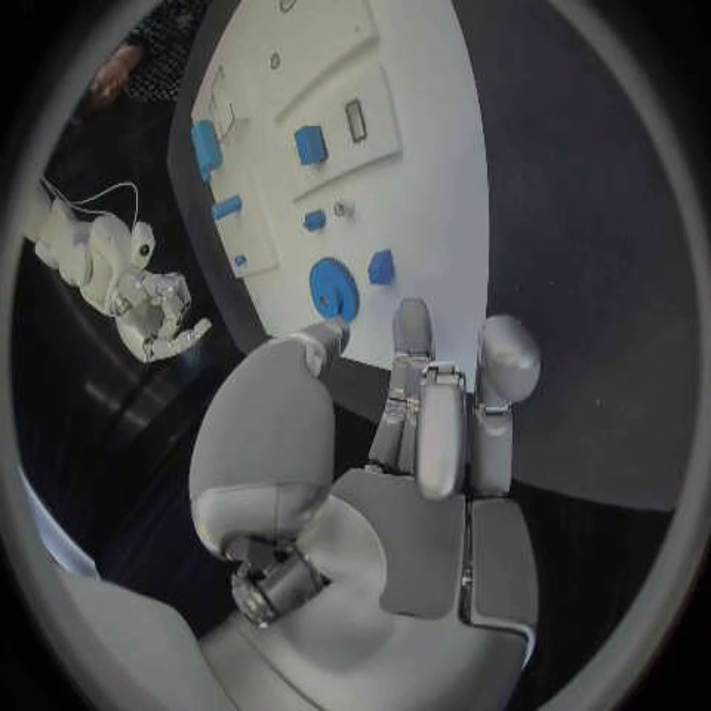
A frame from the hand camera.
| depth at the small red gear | No small red gear visible. |
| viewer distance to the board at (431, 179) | 0.105 m. |
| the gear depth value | 0.194 m. |
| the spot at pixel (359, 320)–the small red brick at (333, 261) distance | Not in this picture. |
